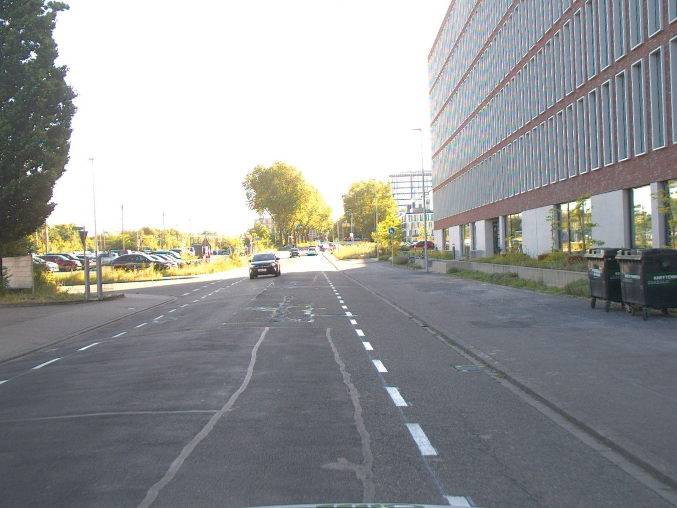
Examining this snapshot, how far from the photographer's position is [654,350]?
9487 millimetres

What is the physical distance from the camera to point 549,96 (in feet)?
106

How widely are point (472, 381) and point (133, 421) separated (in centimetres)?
394

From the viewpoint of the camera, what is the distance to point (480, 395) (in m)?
7.30

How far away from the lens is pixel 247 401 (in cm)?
686

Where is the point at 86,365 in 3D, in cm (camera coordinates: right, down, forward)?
(-363, 153, 984)

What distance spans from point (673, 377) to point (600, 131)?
20.3 metres

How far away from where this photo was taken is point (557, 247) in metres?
27.5

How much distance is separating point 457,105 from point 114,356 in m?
51.2

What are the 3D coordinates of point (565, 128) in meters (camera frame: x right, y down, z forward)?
(10.02, -5.31, 30.22)

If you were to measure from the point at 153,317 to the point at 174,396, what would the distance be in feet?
40.2

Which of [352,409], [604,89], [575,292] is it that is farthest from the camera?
[604,89]

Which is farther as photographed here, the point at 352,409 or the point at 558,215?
the point at 558,215

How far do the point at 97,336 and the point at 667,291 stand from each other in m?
12.0

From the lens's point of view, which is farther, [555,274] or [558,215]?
[558,215]

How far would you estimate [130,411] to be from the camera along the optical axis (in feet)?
21.6

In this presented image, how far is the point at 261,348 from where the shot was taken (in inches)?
410

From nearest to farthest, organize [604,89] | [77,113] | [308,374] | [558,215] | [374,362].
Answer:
[308,374], [374,362], [604,89], [77,113], [558,215]

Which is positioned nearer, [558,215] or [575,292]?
[575,292]

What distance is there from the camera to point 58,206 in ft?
88.4

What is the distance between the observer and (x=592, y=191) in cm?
2745

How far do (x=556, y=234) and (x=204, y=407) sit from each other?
28395 mm

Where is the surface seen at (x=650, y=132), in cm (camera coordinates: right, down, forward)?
(1005, -371, 2201)
